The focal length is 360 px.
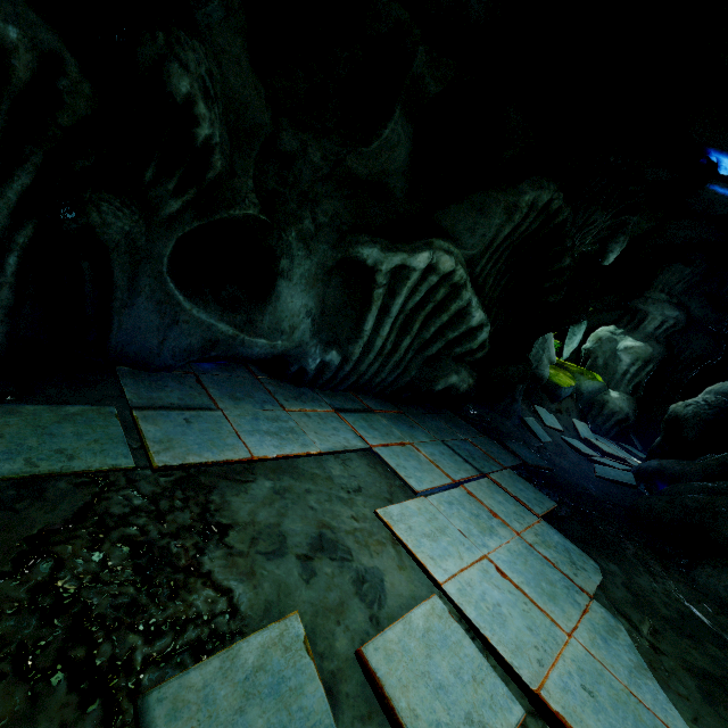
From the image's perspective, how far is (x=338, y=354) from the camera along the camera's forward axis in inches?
190

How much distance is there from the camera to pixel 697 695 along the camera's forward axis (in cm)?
279

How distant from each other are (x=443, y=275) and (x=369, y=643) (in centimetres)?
392

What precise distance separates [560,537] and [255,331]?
4.29 m

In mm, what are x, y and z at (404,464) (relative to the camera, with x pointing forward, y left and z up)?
(4359, -484, -1206)

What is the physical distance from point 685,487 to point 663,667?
15.0 feet

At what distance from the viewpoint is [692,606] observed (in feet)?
12.6

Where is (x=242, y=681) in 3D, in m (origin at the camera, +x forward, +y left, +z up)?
(1.75, 0.58, -1.53)

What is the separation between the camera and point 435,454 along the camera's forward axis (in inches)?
195

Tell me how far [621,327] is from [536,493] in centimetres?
1057

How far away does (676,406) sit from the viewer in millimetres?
8578

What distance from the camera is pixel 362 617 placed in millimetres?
2350

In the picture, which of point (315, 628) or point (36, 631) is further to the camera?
point (315, 628)

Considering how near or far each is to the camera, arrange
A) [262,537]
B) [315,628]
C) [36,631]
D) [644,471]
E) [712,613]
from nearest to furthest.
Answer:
[36,631] → [315,628] → [262,537] → [712,613] → [644,471]

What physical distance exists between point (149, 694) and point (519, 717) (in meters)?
2.04

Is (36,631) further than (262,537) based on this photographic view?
No

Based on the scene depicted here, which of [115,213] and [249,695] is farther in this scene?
[115,213]

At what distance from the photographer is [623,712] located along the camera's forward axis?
7.89 ft

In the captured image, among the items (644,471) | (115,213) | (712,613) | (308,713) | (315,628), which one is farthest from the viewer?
(644,471)

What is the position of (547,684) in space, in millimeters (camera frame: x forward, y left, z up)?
(2357, -1190, -2074)

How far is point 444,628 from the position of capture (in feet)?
8.03

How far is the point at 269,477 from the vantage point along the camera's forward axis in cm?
316

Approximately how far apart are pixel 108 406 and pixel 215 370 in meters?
1.57
